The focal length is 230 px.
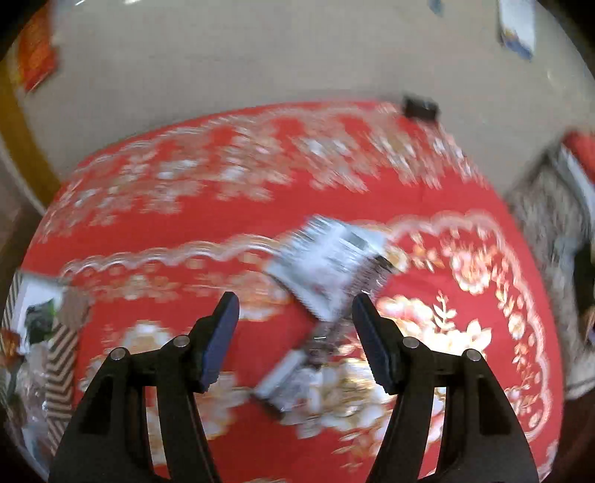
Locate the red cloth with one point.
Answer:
(186, 223)

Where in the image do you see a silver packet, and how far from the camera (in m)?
[327,260], 0.158 m

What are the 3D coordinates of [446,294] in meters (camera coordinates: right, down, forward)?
(0.129, 0.043, 0.160)

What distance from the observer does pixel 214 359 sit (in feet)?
0.242

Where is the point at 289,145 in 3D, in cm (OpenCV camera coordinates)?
(-0.7, -13.0, 28.4)

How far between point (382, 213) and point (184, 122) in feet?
1.298

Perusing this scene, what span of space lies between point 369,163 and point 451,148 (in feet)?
0.568

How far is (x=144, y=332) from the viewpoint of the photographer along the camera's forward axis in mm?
152

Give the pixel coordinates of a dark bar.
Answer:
(294, 375)

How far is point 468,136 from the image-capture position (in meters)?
0.449

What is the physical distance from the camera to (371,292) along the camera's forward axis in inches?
6.49

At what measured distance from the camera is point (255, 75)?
34.0cm

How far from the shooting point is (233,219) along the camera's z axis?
214 millimetres

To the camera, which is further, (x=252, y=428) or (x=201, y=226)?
(x=201, y=226)

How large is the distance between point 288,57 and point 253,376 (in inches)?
18.43

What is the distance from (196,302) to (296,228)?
0.354 ft

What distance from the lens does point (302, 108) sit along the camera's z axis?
0.354m

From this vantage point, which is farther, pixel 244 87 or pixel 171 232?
pixel 244 87

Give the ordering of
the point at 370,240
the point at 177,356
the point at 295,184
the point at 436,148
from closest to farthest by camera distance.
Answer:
the point at 177,356 < the point at 370,240 < the point at 295,184 < the point at 436,148

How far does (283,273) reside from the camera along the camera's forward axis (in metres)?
0.165
